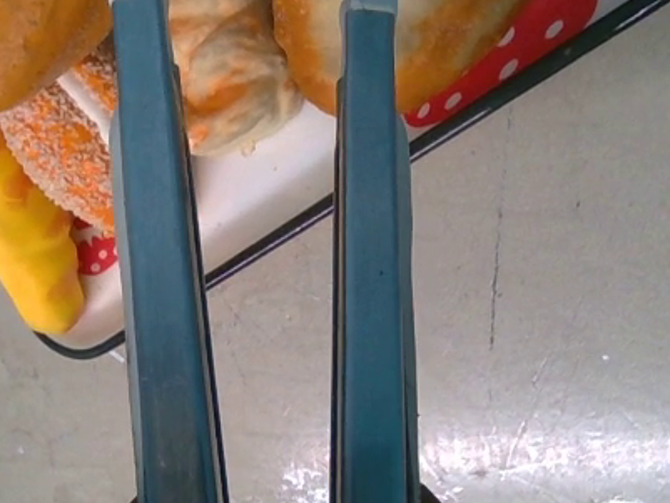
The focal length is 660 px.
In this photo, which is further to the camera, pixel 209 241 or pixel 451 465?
pixel 209 241

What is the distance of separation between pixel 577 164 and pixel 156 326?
189mm

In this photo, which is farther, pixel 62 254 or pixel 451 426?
pixel 62 254

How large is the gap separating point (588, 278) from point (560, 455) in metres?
0.068

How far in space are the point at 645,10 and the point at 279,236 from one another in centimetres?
14.2

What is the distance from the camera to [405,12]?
19.4 cm

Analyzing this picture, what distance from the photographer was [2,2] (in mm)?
204

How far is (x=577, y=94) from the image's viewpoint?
0.228 metres

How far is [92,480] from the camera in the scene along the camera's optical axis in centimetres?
35.9

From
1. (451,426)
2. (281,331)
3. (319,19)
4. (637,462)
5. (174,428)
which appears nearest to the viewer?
(174,428)

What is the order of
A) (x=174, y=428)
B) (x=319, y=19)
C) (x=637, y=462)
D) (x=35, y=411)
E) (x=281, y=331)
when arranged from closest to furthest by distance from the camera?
(x=174, y=428) < (x=319, y=19) < (x=637, y=462) < (x=281, y=331) < (x=35, y=411)

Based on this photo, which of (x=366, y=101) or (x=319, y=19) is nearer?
(x=366, y=101)

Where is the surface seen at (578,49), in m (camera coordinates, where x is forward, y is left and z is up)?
(0.213, -0.075, 0.062)

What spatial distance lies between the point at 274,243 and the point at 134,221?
18.3 cm

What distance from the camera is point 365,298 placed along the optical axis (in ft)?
0.269

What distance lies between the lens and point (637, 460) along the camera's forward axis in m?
0.237

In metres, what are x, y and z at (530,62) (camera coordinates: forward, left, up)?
(0.222, -0.063, 0.061)

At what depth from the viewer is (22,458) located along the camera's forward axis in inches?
15.08

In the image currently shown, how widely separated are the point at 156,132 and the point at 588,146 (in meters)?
0.182

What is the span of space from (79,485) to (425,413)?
222mm

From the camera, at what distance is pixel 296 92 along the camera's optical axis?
0.816ft

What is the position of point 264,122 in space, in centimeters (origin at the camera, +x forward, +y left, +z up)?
(24.4, 2.6, 4.7)

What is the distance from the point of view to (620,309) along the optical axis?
0.762 ft
